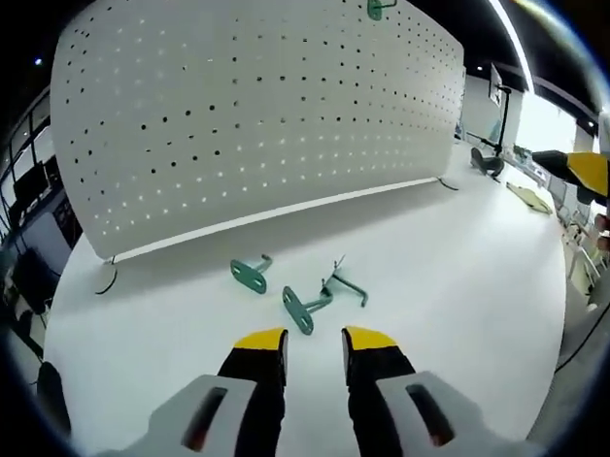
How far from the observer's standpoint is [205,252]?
222 millimetres

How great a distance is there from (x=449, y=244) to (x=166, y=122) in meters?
0.374

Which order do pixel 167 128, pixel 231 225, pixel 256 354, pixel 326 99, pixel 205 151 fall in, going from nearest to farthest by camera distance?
pixel 256 354 < pixel 167 128 < pixel 205 151 < pixel 326 99 < pixel 231 225

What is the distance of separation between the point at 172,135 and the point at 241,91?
8.5 cm

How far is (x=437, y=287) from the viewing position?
7.01 inches

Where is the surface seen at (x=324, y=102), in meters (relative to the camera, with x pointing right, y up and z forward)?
(0.023, 0.155, 0.217)

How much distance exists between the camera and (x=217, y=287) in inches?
7.22

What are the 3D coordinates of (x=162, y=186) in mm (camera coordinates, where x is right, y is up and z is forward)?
(-162, 48, 189)

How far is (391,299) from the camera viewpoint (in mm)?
173

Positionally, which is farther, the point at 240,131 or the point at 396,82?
the point at 396,82

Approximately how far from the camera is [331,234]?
251 millimetres

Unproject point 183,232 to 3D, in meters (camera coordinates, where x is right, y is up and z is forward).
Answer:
(-0.156, -0.004, 0.230)

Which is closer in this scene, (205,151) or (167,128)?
(167,128)

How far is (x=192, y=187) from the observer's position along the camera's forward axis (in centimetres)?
20.8

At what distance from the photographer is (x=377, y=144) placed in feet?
0.943

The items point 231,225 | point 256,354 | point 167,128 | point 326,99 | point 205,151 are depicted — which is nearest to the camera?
point 256,354

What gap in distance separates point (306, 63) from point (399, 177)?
267 mm

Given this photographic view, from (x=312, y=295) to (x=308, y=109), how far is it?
0.205 metres

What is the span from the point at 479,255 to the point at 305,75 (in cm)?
32.8

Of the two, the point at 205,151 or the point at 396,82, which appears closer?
the point at 205,151

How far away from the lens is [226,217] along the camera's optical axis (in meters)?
0.249

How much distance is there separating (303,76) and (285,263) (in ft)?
0.696

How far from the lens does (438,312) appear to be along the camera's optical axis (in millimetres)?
154
